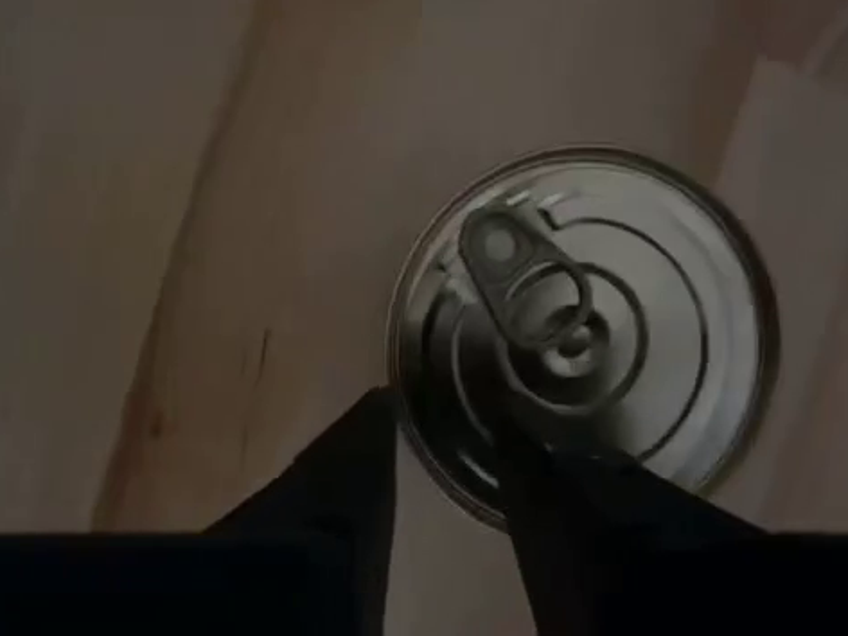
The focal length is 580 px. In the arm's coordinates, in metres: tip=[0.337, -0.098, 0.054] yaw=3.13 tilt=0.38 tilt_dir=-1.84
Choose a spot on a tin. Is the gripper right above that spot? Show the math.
Tin: at (591, 331)
Going straight down, the gripper lands at: (418, 391)
Gap right in the image ~ 0.047 m
Gap up in the image ~ 0.016 m
Image right, in the arm's axes = (cos(yaw), sin(yaw)) = (cos(3.13), sin(3.13)) = (-1.000, 0.012)
Image up, in the arm's axes = (-sin(yaw), cos(yaw)) = (-0.012, -1.000)
Move = gap right * image right + gap up * image up = 0.047 * (-1.000, 0.012) + 0.016 * (-0.012, -1.000) = (-0.047, -0.015) m
New position = tip + move = (0.337, -0.098) + (-0.047, -0.015) = (0.290, -0.113) m
Distance to move = sqrt((-0.047)**2 + (-0.015)**2) = 0.049 m
Lined up (within 0.02 m)? 0.049 >= 0.02, so no
